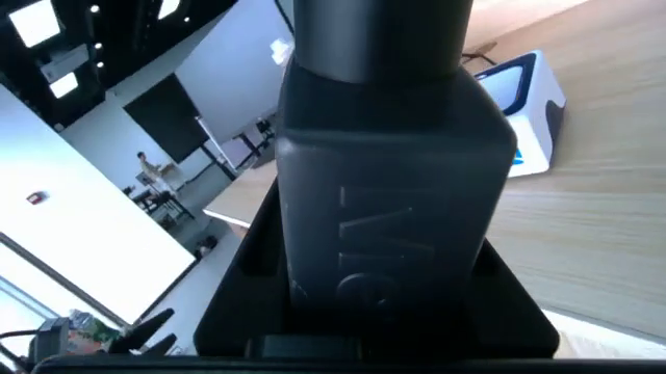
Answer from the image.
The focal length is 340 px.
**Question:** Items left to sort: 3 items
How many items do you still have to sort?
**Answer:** You still have 3 items left to sort.

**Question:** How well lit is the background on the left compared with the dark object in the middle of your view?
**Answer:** The background on the left is bright, while the dark object in the middle is in shadow.

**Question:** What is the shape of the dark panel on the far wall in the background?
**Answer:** Rectangular

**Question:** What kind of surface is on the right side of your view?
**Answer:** A light wood-grain tabletop

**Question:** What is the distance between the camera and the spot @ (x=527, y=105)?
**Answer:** Roughly 10.9 inches

